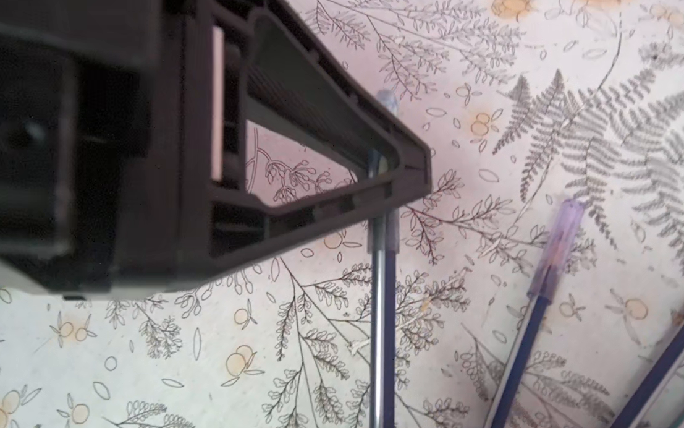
From where the picture was taken, point column 21, row 401 is about 7.5 inches away.
The image puts point column 591, row 342 at a depth of 6.5 inches.
The distance of point column 415, row 239 from point column 202, row 47 is about 5.2 inches.
From the camera's viewpoint, the farther of point column 60, row 419 and point column 230, row 72 is point column 60, row 419.
The distance from point column 60, row 419 to point column 191, row 191 is 6.7 inches.
Checking point column 415, row 239 against point column 191, row 191, the one with less depth is point column 191, row 191.
In this image, the depth of point column 202, row 47 is roughly 3.4 inches.
